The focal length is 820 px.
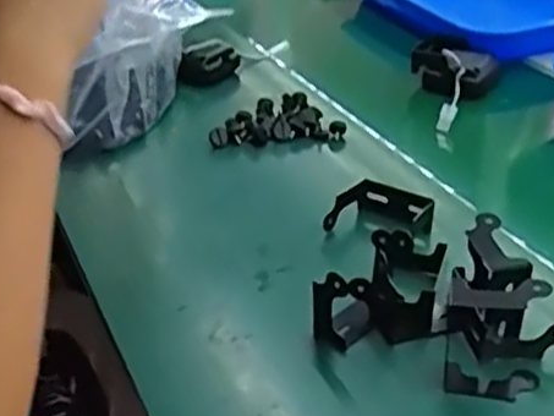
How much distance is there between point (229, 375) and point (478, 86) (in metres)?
0.471

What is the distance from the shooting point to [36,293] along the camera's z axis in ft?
1.335

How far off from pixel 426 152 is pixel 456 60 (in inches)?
3.82

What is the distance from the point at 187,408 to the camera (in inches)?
17.74

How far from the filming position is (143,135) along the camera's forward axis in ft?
2.460

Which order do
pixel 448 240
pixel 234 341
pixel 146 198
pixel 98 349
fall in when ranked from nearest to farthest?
1. pixel 234 341
2. pixel 448 240
3. pixel 146 198
4. pixel 98 349

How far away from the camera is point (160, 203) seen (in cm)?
71.4

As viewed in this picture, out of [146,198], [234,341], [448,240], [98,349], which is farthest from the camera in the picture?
[98,349]

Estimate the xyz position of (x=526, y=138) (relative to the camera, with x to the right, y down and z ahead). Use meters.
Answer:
(0.249, -0.069, 0.823)

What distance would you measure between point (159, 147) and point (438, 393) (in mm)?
395

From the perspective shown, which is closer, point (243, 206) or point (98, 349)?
point (243, 206)

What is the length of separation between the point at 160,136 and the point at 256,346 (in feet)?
1.063

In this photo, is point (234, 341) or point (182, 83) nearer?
point (234, 341)

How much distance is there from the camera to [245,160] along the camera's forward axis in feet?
2.395

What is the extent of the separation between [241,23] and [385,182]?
4.859 ft

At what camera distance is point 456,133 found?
0.826m

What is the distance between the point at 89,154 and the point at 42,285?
303mm

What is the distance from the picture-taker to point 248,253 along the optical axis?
602mm

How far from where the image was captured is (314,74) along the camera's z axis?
179.6cm

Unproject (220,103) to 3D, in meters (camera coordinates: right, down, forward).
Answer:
(-0.056, -0.105, 0.825)

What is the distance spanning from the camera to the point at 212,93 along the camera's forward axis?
835 mm

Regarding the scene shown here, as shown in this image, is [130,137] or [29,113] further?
[130,137]

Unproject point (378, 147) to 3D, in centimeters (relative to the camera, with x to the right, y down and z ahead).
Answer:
(9.1, -5.4, 74.0)
